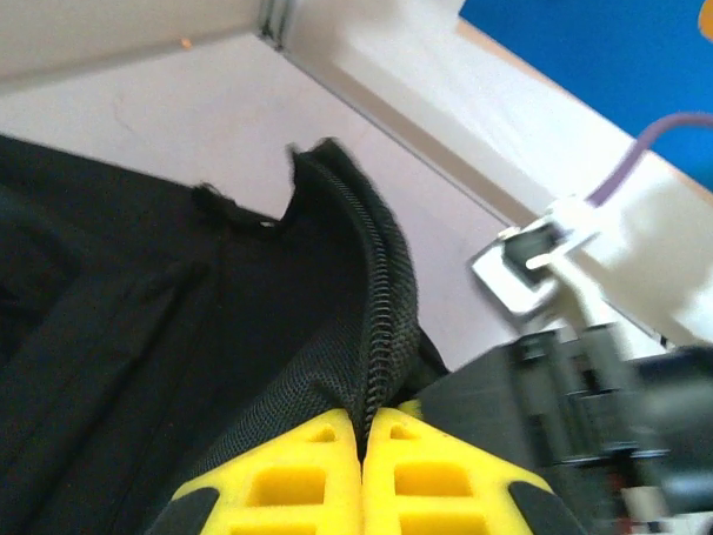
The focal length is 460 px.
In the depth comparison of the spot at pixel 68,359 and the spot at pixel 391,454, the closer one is the spot at pixel 391,454.
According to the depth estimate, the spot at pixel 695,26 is 42.2cm from the camera.
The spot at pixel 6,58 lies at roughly 41.6cm from the camera.
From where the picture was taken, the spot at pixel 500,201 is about 59.4cm away.
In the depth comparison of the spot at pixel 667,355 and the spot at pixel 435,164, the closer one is the spot at pixel 667,355.
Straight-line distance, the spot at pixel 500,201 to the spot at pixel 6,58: 54.6cm.
